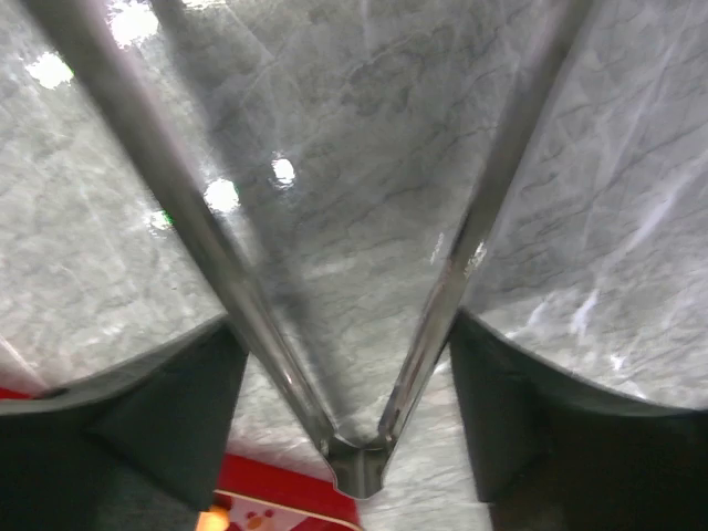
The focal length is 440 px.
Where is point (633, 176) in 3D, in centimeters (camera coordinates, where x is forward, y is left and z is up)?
(11.5, -7.2, 2.3)

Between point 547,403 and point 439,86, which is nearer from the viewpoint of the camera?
point 547,403

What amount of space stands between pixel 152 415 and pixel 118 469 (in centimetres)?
1.2

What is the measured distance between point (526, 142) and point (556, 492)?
8.0cm

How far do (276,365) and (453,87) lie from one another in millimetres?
120

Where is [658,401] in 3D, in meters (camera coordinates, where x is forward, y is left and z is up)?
(0.180, -0.124, -0.058)

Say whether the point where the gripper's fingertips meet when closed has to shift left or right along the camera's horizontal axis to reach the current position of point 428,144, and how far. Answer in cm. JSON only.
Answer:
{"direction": "right", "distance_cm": 2.2}

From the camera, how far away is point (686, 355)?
0.161 m

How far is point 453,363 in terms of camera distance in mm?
143

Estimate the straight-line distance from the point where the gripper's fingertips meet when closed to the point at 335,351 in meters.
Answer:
0.022

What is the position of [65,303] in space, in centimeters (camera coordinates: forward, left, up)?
(15.3, 10.5, -1.4)

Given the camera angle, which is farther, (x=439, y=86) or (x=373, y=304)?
(x=373, y=304)

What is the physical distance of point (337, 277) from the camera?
141 mm

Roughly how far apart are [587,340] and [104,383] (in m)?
0.151

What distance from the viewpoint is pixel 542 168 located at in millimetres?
114

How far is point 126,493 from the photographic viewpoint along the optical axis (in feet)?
0.248

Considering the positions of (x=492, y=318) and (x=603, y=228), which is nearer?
(x=603, y=228)

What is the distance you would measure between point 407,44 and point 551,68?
0.109 ft

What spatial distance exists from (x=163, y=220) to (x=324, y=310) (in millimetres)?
59

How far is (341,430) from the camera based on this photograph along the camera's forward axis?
20.2cm

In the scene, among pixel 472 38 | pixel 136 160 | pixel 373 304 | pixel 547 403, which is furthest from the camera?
pixel 373 304

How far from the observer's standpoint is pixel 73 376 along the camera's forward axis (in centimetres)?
18.1

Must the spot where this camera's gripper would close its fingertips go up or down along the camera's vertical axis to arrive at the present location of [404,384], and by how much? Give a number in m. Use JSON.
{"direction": "down", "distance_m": 0.031}

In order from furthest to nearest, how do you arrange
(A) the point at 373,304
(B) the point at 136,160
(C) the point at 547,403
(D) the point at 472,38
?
1. (A) the point at 373,304
2. (B) the point at 136,160
3. (D) the point at 472,38
4. (C) the point at 547,403

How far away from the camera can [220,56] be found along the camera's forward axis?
0.323ft

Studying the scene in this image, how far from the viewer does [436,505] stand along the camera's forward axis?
25.4 cm

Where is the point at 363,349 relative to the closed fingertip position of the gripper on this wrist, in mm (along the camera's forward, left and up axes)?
(14, -6, -14)
